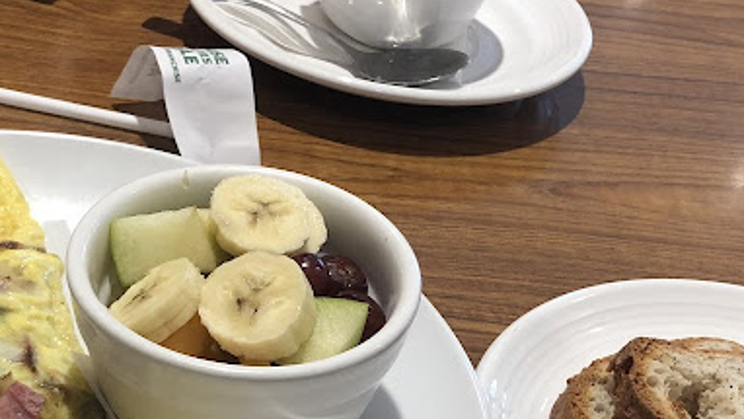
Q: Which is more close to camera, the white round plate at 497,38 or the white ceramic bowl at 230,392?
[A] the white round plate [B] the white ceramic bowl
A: [B] the white ceramic bowl
